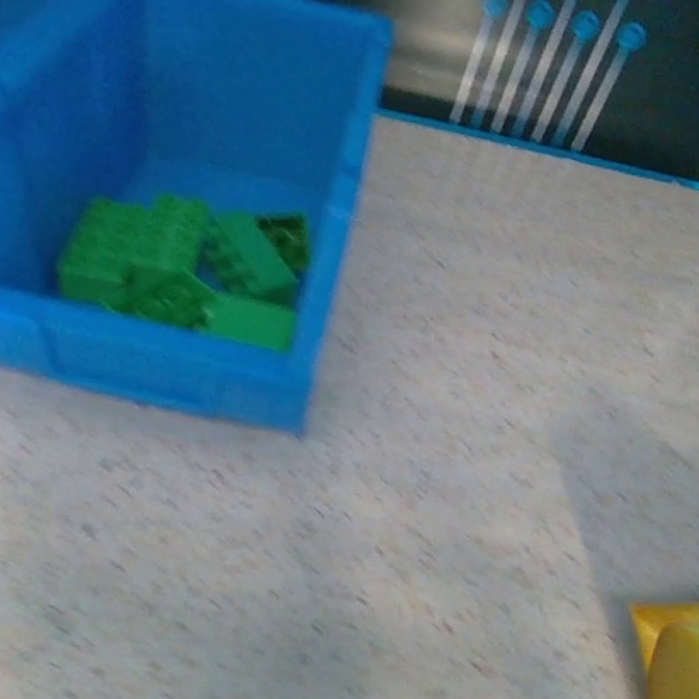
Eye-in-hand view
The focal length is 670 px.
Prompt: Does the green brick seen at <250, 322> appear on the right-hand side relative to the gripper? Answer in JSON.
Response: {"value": false}

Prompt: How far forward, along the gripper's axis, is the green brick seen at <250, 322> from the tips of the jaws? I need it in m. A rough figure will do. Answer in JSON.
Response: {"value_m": 0.22}

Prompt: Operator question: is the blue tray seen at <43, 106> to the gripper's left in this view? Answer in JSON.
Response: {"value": true}

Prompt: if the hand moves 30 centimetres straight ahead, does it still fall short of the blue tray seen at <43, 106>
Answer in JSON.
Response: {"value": false}

